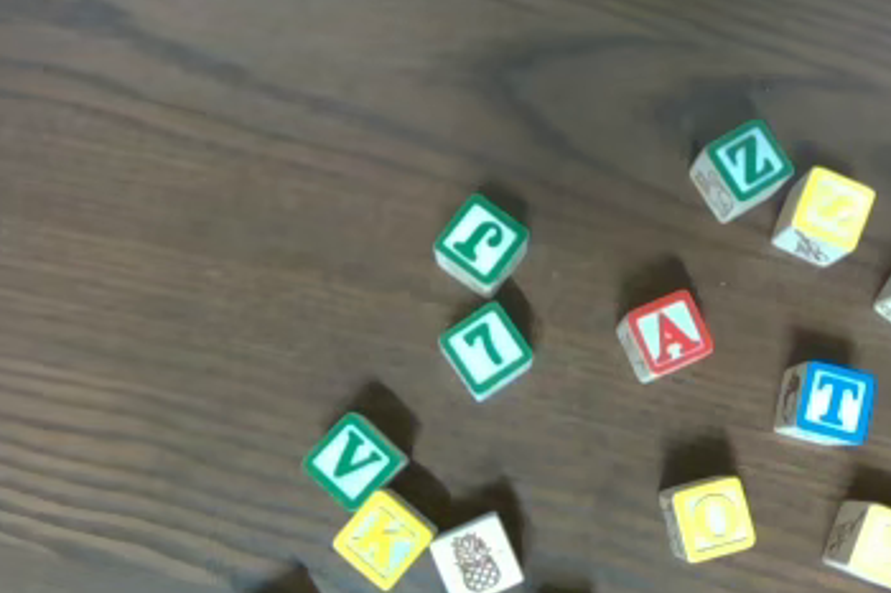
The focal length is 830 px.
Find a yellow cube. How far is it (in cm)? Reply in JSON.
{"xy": [388, 533], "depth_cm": 33.7}
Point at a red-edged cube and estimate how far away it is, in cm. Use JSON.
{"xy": [665, 334], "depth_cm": 35.1}
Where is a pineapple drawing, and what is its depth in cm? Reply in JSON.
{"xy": [472, 556], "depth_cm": 33.7}
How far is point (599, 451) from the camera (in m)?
0.375
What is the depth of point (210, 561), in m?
0.361
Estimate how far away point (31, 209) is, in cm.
37.2
